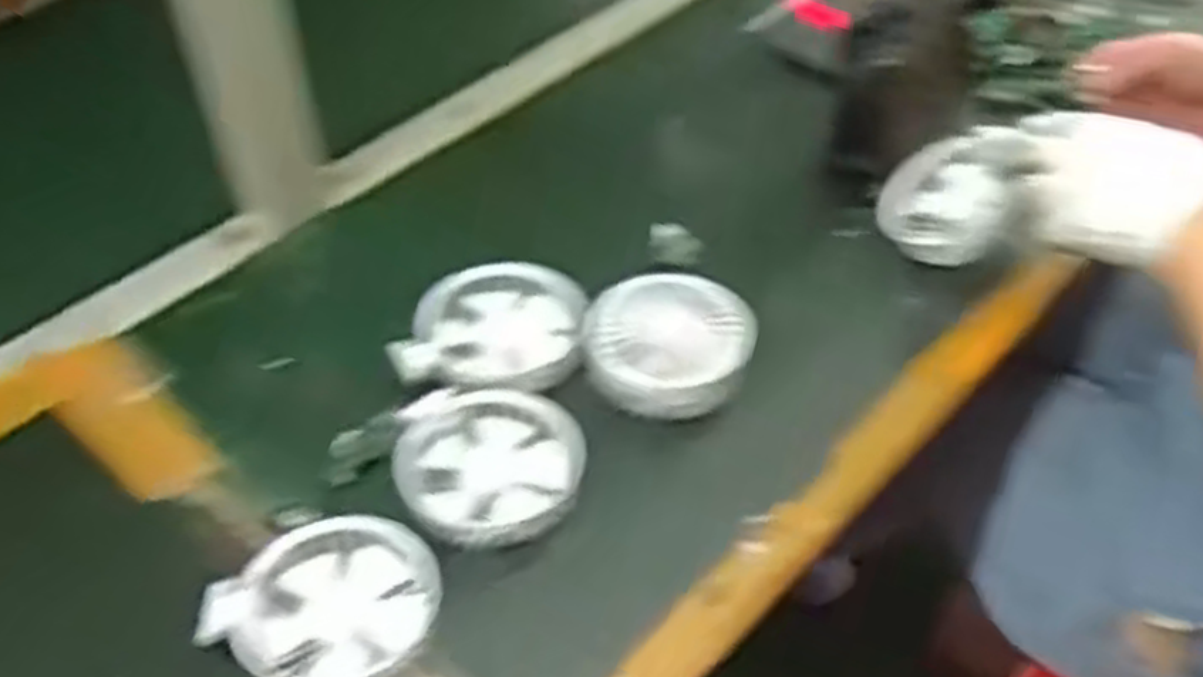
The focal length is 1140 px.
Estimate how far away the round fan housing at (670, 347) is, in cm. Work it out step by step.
Edge pixels: (582, 344), (756, 344)
Real size ≈ 10.4 cm
Size in the image = 756 - 582 = 174 px
Distance = focal length · real size / size in the image = 1140 · 10.4 / 174 = 68.1 cm
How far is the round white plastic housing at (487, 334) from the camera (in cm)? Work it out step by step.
Edge pixels: (385, 347), (579, 354)
Real size ≈ 11.6 cm
Size in the image = √((579 - 385)² + (354 - 347)²) = 194 px
Distance = focal length · real size / size in the image = 1140 · 11.6 / 194 = 68.2 cm
